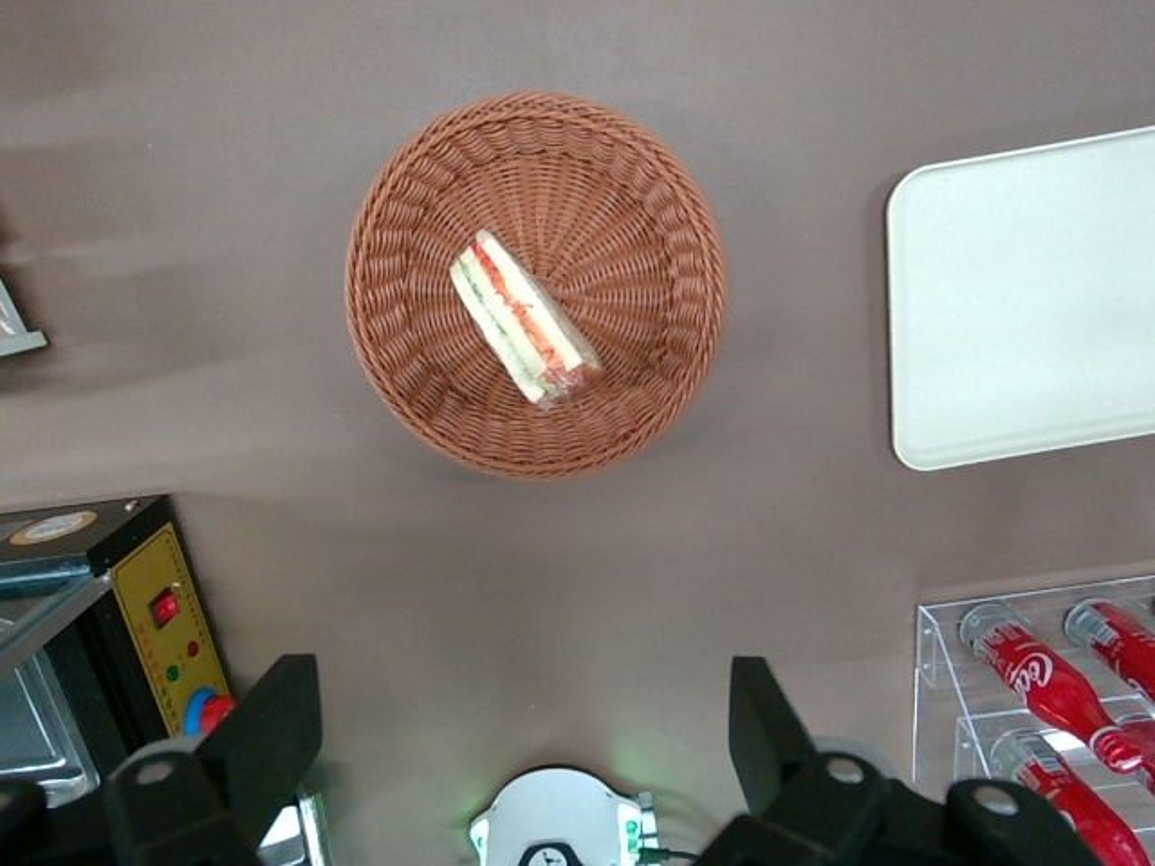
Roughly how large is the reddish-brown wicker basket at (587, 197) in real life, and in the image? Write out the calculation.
Physical size ≈ 28.9 cm
Opposite edges: (451, 456), (621, 115)
Size in pixels = sqrt((621 - 451)^2 + (456 - 115)^2) = 381 px
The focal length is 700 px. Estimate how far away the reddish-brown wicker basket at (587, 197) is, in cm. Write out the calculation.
Depth = focal length * physical size / size in pixels = 700 * 28.9 / 381 = 53.1 cm
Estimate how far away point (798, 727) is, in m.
0.12
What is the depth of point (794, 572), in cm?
68.0
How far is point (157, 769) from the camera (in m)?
0.10
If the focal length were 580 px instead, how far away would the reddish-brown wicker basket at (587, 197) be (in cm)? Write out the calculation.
Depth = focal length * physical size / size in pixels = 580 * 28.9 / 381 = 44.0 cm
